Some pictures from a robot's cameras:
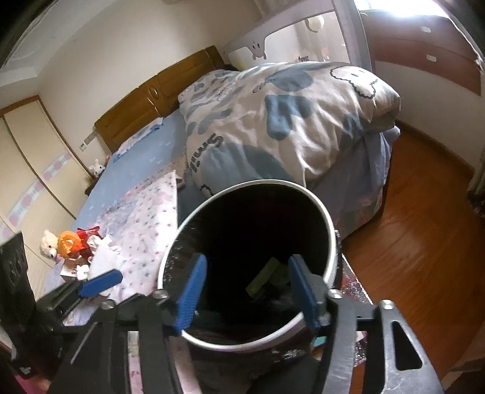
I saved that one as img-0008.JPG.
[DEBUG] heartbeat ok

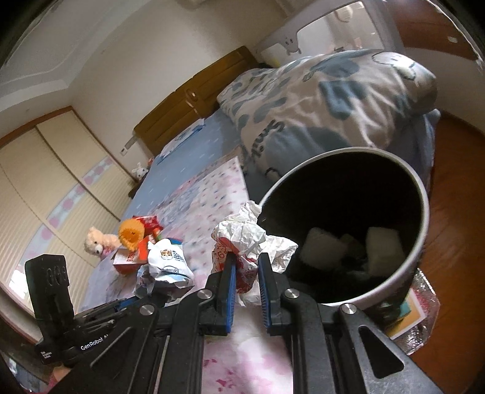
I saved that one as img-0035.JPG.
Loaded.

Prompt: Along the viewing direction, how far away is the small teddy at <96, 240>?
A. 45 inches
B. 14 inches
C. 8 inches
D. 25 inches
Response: D.

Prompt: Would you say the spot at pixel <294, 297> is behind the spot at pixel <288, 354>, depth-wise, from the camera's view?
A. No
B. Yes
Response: A.

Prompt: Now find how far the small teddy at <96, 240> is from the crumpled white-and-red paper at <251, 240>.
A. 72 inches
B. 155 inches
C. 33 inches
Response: C.

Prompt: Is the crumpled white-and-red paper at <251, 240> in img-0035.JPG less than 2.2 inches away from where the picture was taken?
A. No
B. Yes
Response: A.

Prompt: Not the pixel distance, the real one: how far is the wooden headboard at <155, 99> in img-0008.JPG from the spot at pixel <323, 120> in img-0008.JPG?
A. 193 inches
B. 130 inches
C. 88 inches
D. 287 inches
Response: C.

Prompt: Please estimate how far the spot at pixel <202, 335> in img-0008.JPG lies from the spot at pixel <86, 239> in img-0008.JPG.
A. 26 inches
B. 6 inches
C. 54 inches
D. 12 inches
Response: D.

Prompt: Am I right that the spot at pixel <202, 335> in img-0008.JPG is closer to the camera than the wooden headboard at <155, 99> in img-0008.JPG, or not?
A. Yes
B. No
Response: A.

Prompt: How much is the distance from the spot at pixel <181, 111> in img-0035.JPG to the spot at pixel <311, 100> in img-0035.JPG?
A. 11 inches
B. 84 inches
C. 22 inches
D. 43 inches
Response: B.

